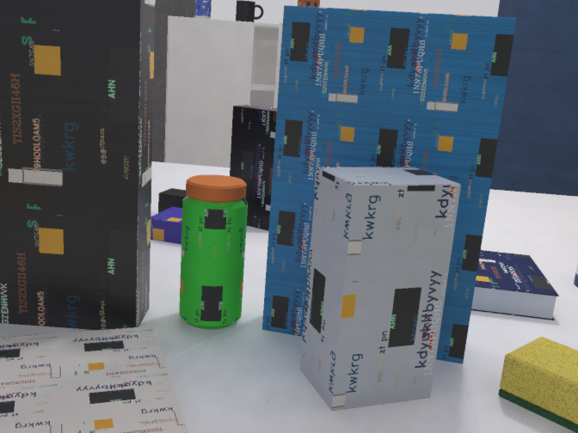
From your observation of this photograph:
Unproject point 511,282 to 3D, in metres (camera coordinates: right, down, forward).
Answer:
(0.245, 0.072, 0.714)

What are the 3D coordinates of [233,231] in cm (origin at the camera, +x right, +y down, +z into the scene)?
(-5.0, 1.4, 58.0)

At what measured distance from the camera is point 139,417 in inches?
16.85

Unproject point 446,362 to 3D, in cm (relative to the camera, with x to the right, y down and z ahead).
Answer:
(14.0, 13.0, 57.6)

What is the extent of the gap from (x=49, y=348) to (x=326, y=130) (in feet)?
0.952

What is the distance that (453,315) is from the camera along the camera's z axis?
56.5 centimetres

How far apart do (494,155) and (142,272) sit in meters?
0.326

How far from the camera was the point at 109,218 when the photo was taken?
55.6 centimetres

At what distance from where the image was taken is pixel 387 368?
489mm

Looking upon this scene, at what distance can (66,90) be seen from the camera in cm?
52.9

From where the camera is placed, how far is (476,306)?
700mm

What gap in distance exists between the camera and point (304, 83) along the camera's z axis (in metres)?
0.548

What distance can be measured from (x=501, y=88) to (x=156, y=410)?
0.358 meters

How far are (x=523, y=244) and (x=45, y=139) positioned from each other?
2.350 ft

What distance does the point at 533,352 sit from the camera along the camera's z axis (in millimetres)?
520

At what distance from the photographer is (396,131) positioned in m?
0.540

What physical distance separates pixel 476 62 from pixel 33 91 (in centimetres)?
36.2

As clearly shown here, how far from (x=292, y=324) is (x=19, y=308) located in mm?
250
